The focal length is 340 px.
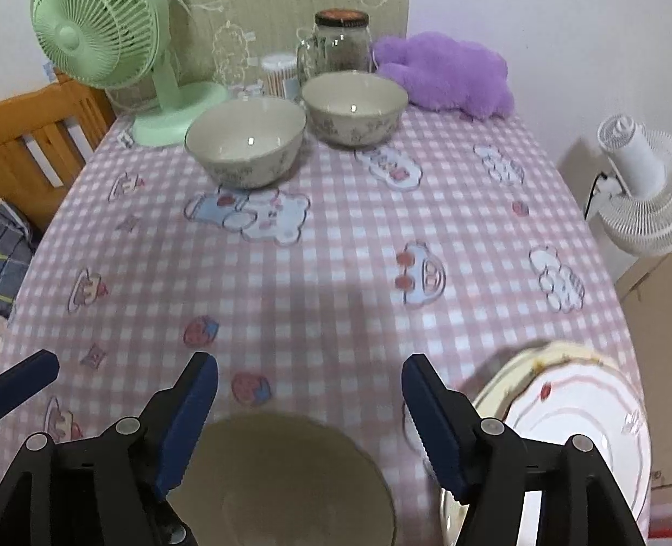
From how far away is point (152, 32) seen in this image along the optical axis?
0.245 metres

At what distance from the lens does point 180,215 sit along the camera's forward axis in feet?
1.089

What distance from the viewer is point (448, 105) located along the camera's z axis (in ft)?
1.451

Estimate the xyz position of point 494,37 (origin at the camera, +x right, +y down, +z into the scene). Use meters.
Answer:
(0.282, -0.399, 0.421)

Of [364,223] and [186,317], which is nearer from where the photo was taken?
[186,317]

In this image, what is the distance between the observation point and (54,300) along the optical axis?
10.52 inches

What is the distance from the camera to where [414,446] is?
0.217 meters

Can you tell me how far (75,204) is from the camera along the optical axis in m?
0.346

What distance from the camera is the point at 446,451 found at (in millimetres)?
74

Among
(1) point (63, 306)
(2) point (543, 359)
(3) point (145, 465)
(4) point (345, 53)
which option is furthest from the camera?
(4) point (345, 53)

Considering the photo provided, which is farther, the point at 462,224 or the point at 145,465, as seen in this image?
the point at 462,224

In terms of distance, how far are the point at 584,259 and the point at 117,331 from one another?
50.0 cm

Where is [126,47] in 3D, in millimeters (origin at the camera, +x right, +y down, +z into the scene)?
(-219, -246, 247)

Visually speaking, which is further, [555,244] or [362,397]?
[555,244]

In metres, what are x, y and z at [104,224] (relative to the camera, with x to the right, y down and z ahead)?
(-0.273, -0.059, 0.326)

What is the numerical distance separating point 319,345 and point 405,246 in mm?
127

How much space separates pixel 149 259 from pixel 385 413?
0.863ft

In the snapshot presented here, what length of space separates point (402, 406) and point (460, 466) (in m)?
0.177

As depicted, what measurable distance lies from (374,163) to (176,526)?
38.4 centimetres

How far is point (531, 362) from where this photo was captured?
0.209 metres

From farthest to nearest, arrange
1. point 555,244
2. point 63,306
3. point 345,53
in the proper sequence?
1. point 345,53
2. point 555,244
3. point 63,306

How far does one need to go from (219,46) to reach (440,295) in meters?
0.510

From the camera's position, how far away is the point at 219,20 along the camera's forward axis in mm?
400
